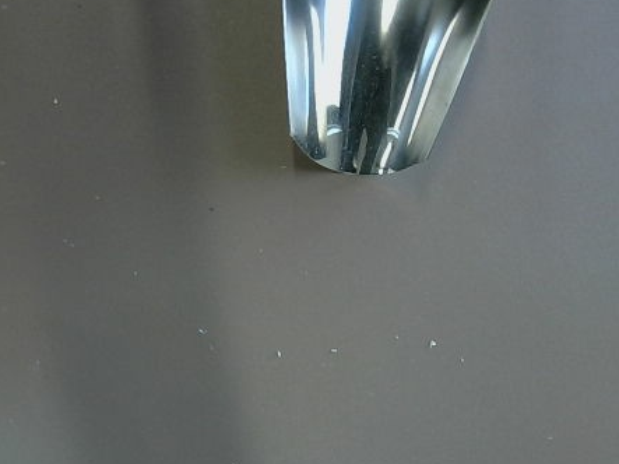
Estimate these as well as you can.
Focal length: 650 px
Q1. Estimate depth: the surface at <242, 111>. Answer in a sentence.
A1. I'd estimate 33.4 centimetres.

Q2. The surface at <331, 41>: less than 49 centimetres from camera? Reply YES or NO.
A2. YES.

Q3. Find the depth of the surface at <541, 222>. Tell me briefly.
A3. Somewhere near 33.9 centimetres.

Q4. Quick one: depth of the surface at <567, 456>? Tell me briefly.
A4. 34.6 centimetres or so.

Q5. Camera-to-surface at <157, 365> range? Tell me briefly.
A5. Roughly 34.1 centimetres from the viewpoint.

